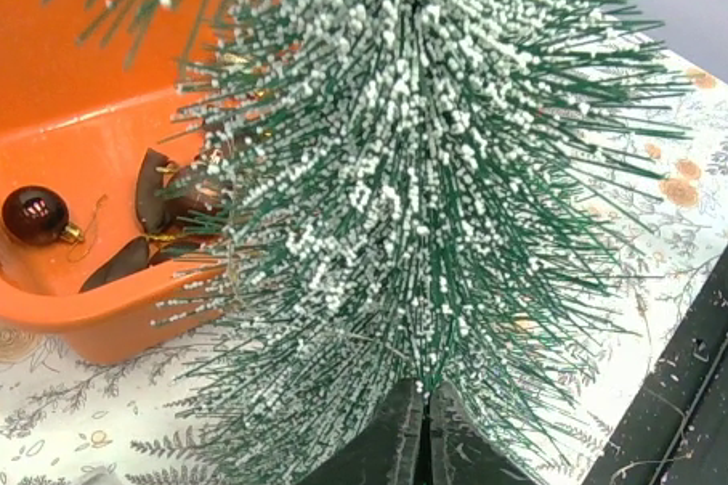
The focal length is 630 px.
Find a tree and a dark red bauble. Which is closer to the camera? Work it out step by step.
Tree: pixel (414, 82), depth ≈ 11.2 cm
Dark red bauble: pixel (36, 214), depth ≈ 39.5 cm
Compare the depths: 11.2 < 39.5
Answer: tree
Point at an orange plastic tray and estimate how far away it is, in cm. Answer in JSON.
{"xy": [21, 105], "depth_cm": 44.9}
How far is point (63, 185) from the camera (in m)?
0.444
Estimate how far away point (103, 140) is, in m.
0.475
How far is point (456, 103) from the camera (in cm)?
11.4
